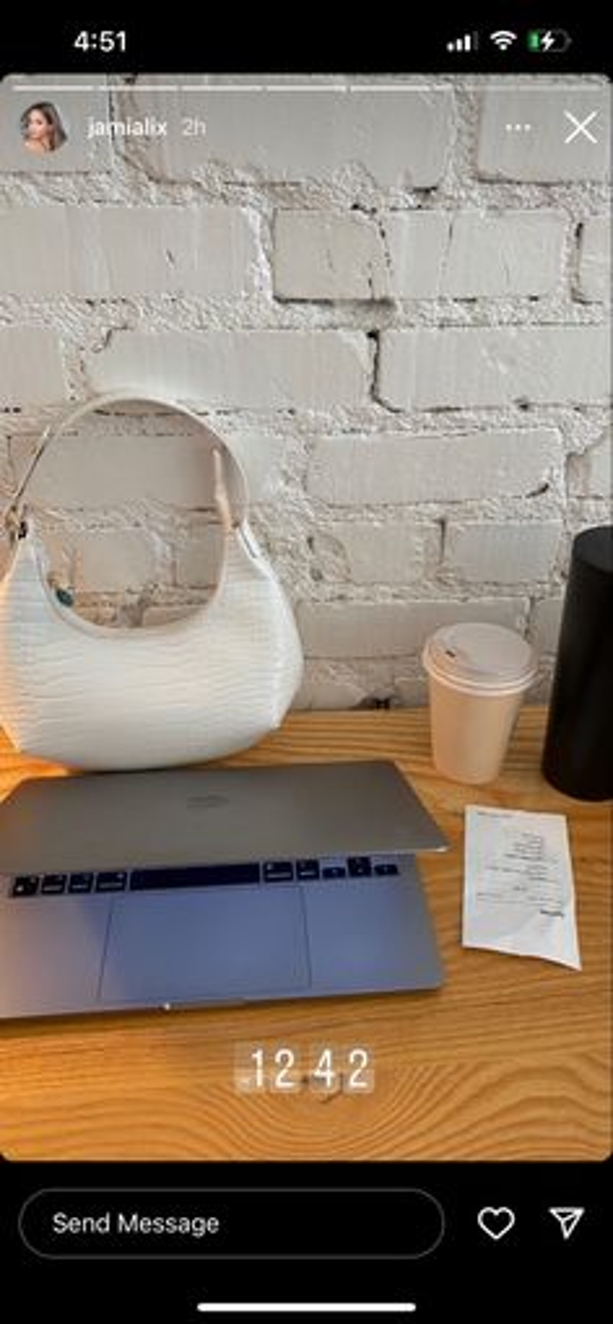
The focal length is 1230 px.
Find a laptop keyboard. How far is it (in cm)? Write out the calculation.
Position in the image: (206, 876)
Edge pixels: (9, 891), (398, 865)
Span in the image = √((398 − 9)² + (891 − 865)²) = 390 px
Physical span ≈ 26.4 cm
Depth = focal length × physical span / span in the image = 1230 × 26.4 / 390 = 83.3 cm
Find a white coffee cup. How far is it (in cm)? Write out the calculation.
Position in the image: (476, 697)
Edge pixels: (466, 780), (484, 624)
Span in the image = √((484 − 466)² + (780 − 624)²) = 157 px
Physical span ≈ 11.6 cm
Depth = focal length × physical span / span in the image = 1230 × 11.6 / 157 = 90.9 cm
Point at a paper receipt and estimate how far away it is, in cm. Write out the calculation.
Position in the image: (520, 883)
Edge pixels: (500, 811), (544, 959)
Span in the image = √((544 − 500)² + (959 − 811)²) = 154 px
Physical span ≈ 10.6 cm
Depth = focal length × physical span / span in the image = 1230 × 10.6 / 154 = 84.7 cm
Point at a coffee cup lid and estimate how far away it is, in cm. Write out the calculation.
Position in the image: (479, 658)
Edge pixels: (424, 647), (536, 665)
Span in the image = √((536 − 424)² + (665 − 647)²) = 113 px
Physical span ≈ 8.3 cm
Depth = focal length × physical span / span in the image = 1230 × 8.3 / 113 = 90.3 cm
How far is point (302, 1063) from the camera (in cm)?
74.2
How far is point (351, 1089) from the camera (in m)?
0.728
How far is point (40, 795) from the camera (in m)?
0.909
